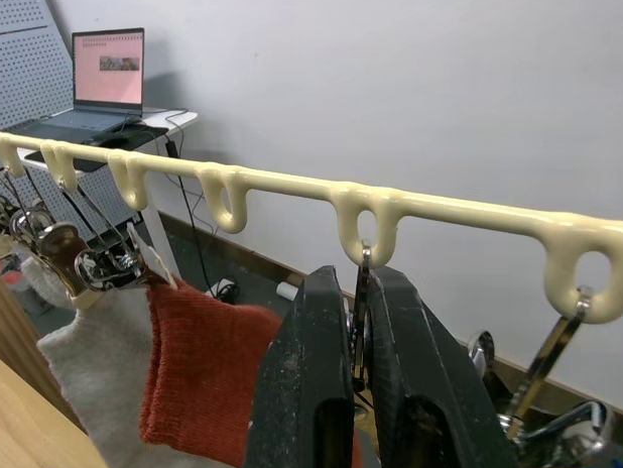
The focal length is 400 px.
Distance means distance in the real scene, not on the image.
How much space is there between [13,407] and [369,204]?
1.356ft

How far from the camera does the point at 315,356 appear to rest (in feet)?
0.214

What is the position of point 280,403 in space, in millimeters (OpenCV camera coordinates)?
(-5, 26, 60)

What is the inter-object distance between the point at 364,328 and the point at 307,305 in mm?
16

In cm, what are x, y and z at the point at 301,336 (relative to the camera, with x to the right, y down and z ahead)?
(-0.2, 1.8, 6.9)

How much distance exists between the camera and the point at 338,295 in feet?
0.259

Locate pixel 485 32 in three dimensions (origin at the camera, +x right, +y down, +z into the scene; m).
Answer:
(0.297, -0.343, 0.661)

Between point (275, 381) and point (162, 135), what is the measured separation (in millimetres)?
1034

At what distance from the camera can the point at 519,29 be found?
2.072 ft

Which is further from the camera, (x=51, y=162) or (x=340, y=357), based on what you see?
(x=51, y=162)

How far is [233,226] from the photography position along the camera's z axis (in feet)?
0.368

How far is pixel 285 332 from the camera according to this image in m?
0.073

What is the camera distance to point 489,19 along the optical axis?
64.9 cm

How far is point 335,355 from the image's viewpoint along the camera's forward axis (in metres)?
0.065

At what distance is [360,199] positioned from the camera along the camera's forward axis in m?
0.089

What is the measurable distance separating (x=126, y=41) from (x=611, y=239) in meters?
1.298

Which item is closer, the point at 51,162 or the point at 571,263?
the point at 571,263

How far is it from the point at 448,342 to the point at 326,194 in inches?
1.70

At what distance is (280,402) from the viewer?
0.060 m
